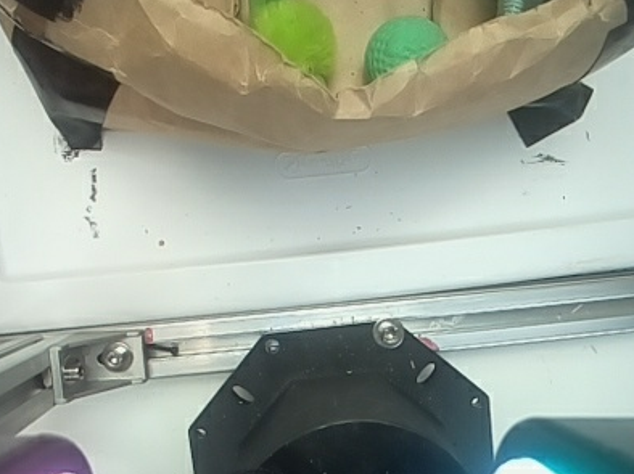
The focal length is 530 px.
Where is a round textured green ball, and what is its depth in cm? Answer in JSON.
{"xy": [406, 39], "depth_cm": 24.8}
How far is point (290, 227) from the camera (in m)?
0.27
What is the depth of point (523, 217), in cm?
27.8
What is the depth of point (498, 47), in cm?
14.0
